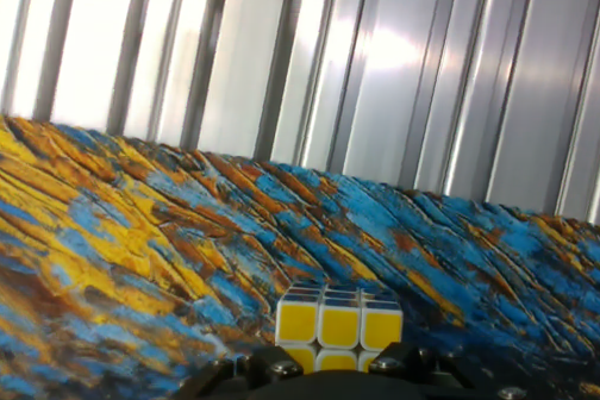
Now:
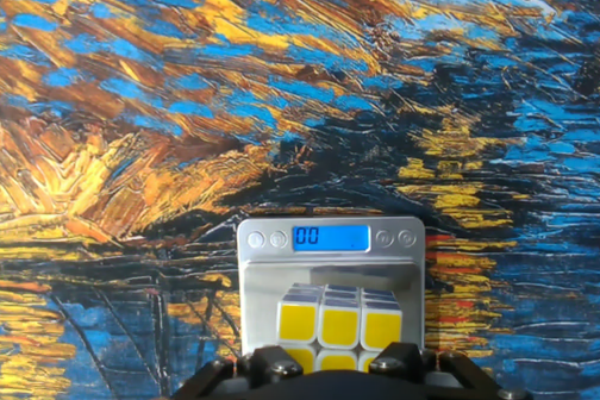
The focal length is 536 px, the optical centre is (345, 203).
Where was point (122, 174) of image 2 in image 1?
out of view
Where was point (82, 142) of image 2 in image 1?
out of view
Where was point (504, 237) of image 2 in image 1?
out of view
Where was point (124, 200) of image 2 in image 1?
out of view
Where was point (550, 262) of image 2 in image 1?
out of view
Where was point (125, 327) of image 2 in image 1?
out of view
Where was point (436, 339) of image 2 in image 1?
out of view
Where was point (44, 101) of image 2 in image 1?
out of view
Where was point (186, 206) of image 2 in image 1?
out of view
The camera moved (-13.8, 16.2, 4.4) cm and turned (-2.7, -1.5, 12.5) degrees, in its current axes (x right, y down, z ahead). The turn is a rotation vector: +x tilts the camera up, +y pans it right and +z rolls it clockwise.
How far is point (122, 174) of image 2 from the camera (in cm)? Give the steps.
Same point in image 1: out of view, so can't triangulate
Depth: about 30.8 cm
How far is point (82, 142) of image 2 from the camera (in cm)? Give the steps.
Same point in image 1: out of view, so can't triangulate
Depth: about 30.5 cm
